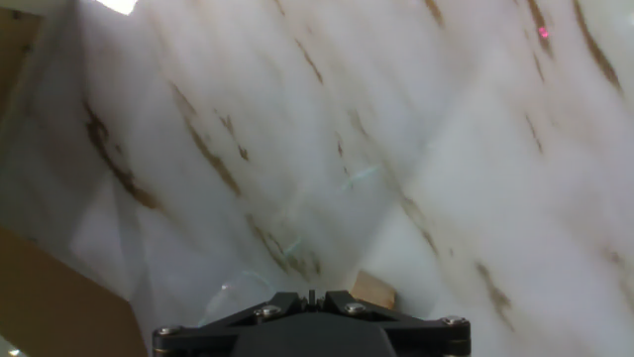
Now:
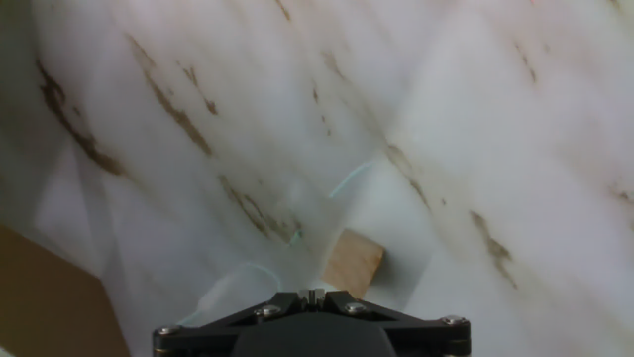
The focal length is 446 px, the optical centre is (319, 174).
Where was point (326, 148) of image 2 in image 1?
[347, 196]
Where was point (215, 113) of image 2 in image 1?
[247, 159]
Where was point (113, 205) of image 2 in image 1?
[146, 236]
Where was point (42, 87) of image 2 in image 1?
[87, 124]
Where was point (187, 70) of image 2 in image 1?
[224, 119]
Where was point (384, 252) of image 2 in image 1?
[396, 293]
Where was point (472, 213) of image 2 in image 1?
[476, 264]
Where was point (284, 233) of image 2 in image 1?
[303, 270]
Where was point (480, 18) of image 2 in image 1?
[492, 92]
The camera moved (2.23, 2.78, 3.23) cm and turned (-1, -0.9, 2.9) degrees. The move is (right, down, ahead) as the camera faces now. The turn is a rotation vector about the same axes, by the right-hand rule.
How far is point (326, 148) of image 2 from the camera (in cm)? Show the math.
Same point in image 1: (347, 196)
Lens distortion: small
Without the rotation = (347, 196) rotated by (1, 0.9, -2.9) degrees = (355, 187)
Shift in y = 187 - 148 = 39 px
Pixels from centre = 187 - 174 = 13 px
Depth = (focal length * move down - pixels from centre * move ahead) / shift = (446 * 2.78 - 13 * 3.23) / 39 = (1239.88 - 41.99) / 39 = 1197.89 / 39 = 30.7 cm
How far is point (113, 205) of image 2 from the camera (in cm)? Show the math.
Same point in image 1: (146, 236)
Lens distortion: small
Without the rotation = (146, 236) rotated by (1, 0.9, -2.9) degrees = (158, 236)
Shift in x = 158 - 113 = 45 px
Pixels from centre = 158 - 319 = -161 px
Depth = (focal length * move right - pixels from centre * move ahead) / shift = (446 * 2.23 - (-161) * 3.23) / 45 = (994.58 - (-520.03)) / 45 = 1514.61 / 45 = 33.7 cm
